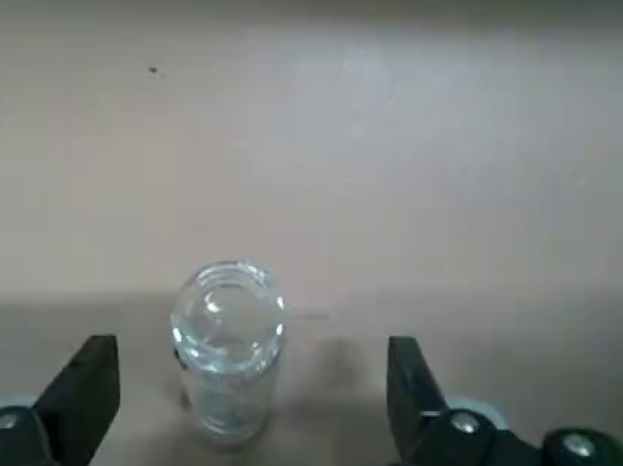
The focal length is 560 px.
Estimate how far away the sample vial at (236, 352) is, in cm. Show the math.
Real size ≈ 2.6 cm
Opposite edges: (172, 347), (279, 357)
Apparent size = √((279 − 172)² + (357 − 347)²) = 107 px
Depth = focal length × real size ÷ apparent size = 560 × 2.6 ÷ 107 = 13.6 cm
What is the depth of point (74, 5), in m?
0.272
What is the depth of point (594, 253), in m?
0.212
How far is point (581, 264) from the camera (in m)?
0.209
